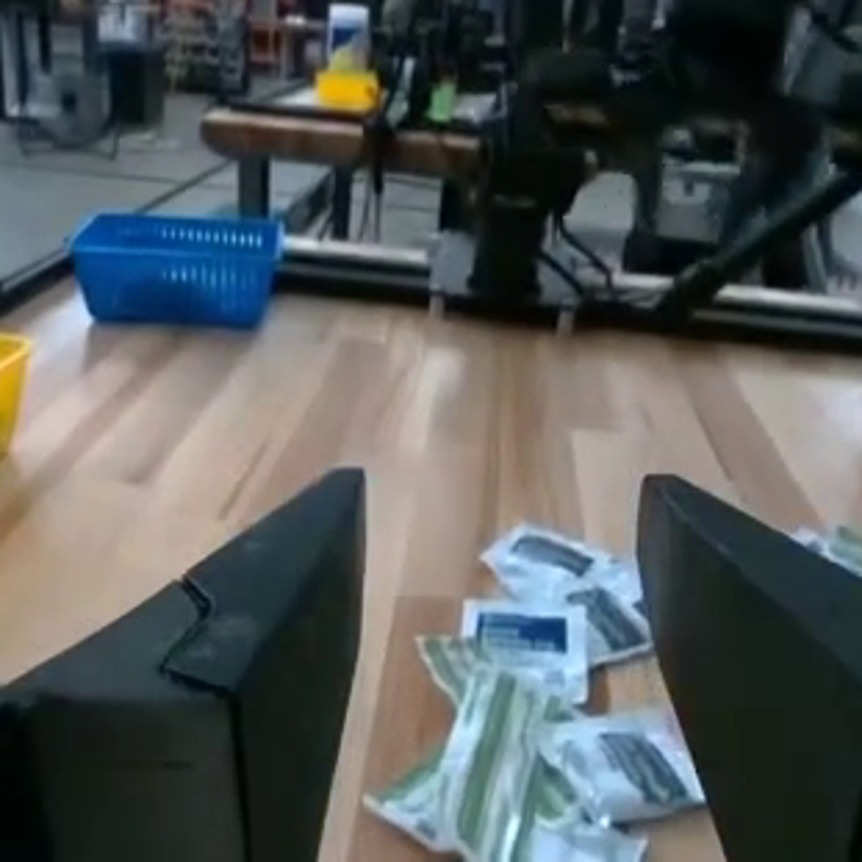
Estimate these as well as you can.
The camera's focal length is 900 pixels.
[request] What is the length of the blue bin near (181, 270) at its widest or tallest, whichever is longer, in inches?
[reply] I make the blue bin near (181, 270) about 5.6 inches.
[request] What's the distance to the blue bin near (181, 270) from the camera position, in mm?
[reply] Close to 662 millimetres.
